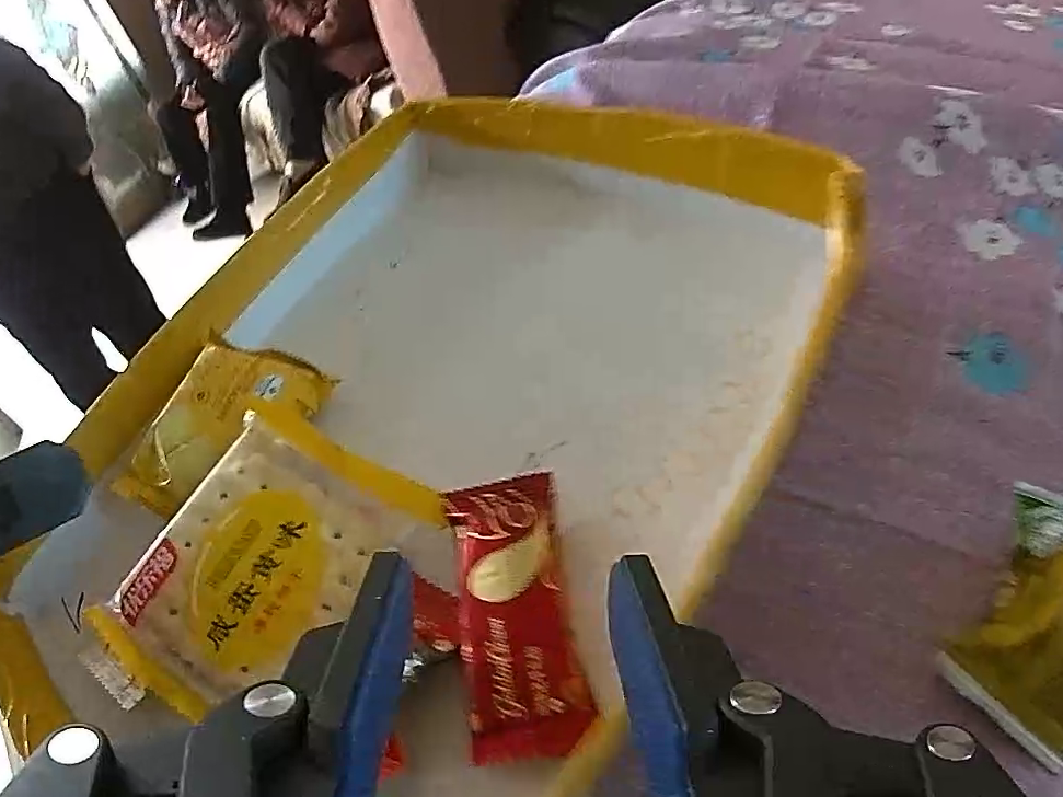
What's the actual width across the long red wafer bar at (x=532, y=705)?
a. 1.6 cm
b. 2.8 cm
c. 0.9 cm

b

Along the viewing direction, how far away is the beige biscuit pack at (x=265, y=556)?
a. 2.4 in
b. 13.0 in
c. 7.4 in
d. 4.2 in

c

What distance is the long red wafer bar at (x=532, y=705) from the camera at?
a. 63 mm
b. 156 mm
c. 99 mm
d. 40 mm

b

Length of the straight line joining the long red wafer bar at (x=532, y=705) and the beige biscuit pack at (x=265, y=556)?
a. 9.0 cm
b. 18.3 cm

a

